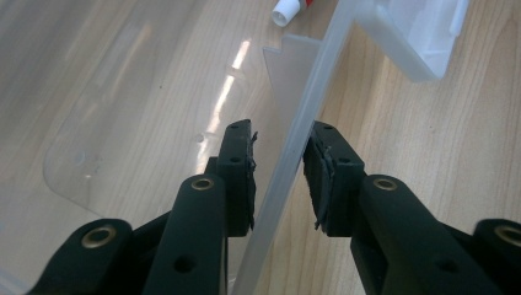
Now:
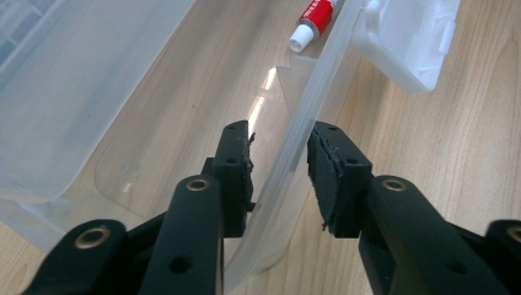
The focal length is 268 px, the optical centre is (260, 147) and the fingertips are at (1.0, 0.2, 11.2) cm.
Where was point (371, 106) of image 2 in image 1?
[363, 90]
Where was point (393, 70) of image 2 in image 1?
[399, 53]
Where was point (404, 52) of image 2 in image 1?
[410, 30]
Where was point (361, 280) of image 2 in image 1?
[351, 282]
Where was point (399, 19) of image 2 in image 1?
out of view
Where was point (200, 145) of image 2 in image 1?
[170, 133]
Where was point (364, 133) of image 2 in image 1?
[354, 121]
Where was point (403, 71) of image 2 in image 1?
[411, 55]
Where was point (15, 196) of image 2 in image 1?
out of view
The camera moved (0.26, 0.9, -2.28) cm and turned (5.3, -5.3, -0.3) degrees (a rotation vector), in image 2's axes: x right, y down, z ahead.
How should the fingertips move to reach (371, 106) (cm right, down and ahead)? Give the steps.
Match in image 1: (363, 90)
Lens distortion: small
Corrected for the turn = (363, 90) rotated by (-5.3, 5.3, 0.3) degrees = (391, 114)
Shift in x = 391 - 371 = 20 px
Pixels from centre = 391 - 260 = 131 px
Depth = (focal length * move right - pixels from centre * move ahead) / shift = (268 * 0.26 - 131 * (-2.28)) / 20 = (69.68 - (-298.68)) / 20 = 368.36 / 20 = 18.4 cm
Right of the camera = (x - centre x) * depth / focal length = (371 - 260) * 18.4 / 268 = 7.6 cm
Down from the camera = (y - centre y) * depth / focal length = (106 - 147) * 18.4 / 268 = -2.8 cm
From the fingertips = (right, down, depth) - fingertips = (7.6, -2.8, 18.4) - (1.0, 0.2, 11.2) = (6.6, -3.0, 7.2) cm
Between the fingers? no
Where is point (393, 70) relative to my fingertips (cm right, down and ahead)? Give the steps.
Match in image 1: (399, 53)
Lens distortion: small
Corrected for the turn = (399, 53) rotated by (-5.3, 5.3, 0.3) degrees = (428, 77)
Shift in x = 428 - 393 = 35 px
Pixels from centre = 428 - 260 = 168 px
Depth = (focal length * move right - pixels from centre * move ahead) / shift = (268 * 0.26 - 168 * (-2.28)) / 35 = (69.68 - (-383.04)) / 35 = 452.72 / 35 = 12.9 cm
Right of the camera = (x - centre x) * depth / focal length = (393 - 260) * 12.9 / 268 = 6.4 cm
Down from the camera = (y - centre y) * depth / focal length = (70 - 147) * 12.9 / 268 = -3.7 cm
From the fingertips = (right, down, depth) - fingertips = (6.4, -3.7, 12.9) - (1.0, 0.2, 11.2) = (5.4, -3.9, 1.7) cm
Between the fingers? no
